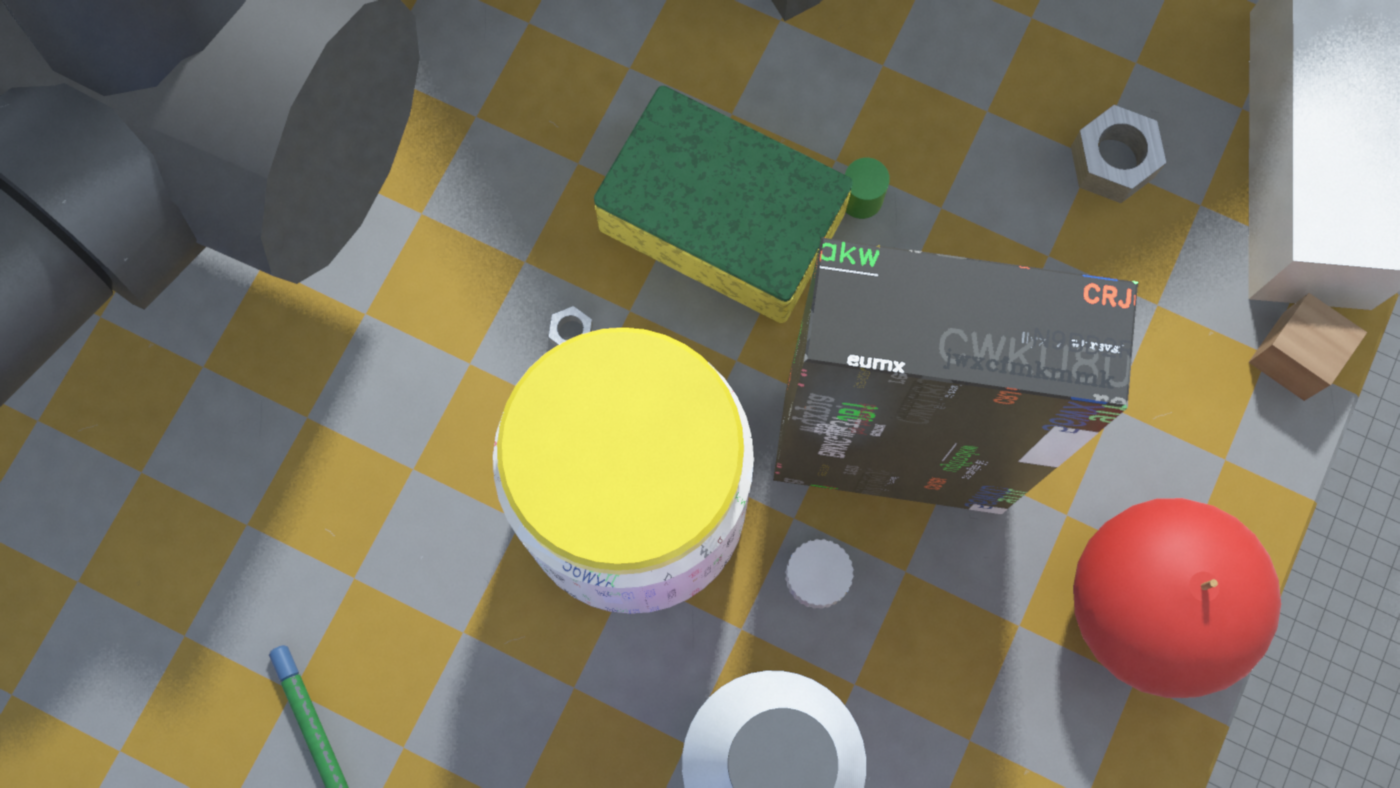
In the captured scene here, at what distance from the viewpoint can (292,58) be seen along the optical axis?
1.522ft

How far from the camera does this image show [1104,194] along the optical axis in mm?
631

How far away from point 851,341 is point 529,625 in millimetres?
222

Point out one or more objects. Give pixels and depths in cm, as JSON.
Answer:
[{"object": "nut", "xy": [565, 318], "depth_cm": 61.5}, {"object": "sponge", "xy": [721, 203], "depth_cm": 59.5}]

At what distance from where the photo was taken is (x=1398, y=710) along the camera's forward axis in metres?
1.185

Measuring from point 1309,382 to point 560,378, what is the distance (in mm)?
301

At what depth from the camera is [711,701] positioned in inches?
18.28

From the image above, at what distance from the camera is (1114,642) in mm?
541

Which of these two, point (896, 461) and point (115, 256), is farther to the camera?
point (896, 461)

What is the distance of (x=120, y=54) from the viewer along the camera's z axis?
45.6cm

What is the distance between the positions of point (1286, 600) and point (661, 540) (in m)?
0.871

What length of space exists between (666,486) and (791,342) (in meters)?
0.145

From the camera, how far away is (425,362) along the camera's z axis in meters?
0.616

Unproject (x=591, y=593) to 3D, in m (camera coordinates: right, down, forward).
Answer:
(-0.038, 0.070, 0.536)

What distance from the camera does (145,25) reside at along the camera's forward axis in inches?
17.71

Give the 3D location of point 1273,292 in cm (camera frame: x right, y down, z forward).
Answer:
(23.1, -4.1, 61.2)

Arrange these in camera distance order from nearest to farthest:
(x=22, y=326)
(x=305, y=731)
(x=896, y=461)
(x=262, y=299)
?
(x=22, y=326) < (x=896, y=461) < (x=305, y=731) < (x=262, y=299)

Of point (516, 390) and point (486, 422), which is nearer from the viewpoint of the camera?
point (516, 390)
